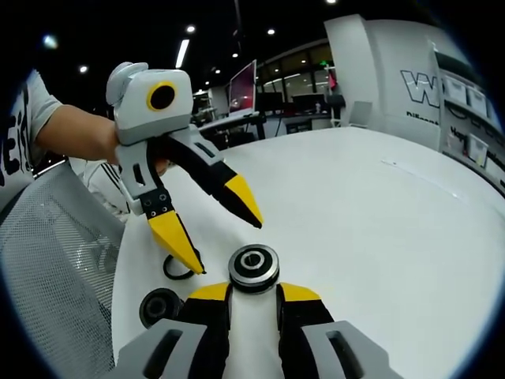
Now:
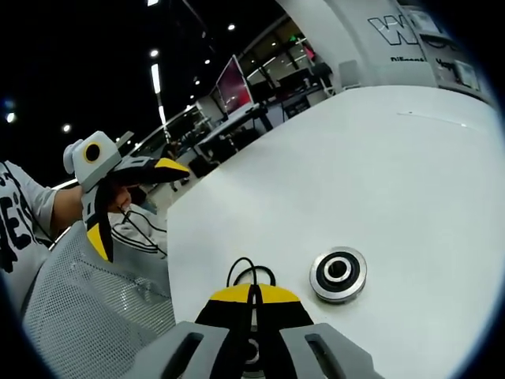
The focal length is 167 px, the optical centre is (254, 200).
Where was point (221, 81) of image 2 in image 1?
[235, 79]
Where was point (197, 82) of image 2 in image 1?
[217, 71]
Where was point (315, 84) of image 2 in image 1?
[325, 111]
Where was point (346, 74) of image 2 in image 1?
[357, 112]
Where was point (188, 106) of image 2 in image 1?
[200, 91]
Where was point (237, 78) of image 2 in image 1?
[250, 82]
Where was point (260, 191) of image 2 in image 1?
hidden
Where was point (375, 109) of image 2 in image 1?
[364, 151]
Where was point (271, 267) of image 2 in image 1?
[207, 251]
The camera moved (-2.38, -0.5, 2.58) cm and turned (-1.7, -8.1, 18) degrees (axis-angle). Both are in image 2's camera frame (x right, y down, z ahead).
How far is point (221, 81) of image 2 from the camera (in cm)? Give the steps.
In image 1: (235, 79)
Lens distortion: too large to triangulate
Depth ≈ 66.8 cm
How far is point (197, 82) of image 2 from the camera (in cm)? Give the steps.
In image 1: (217, 71)
Lens distortion: too large to triangulate
Depth ≈ 335.1 cm
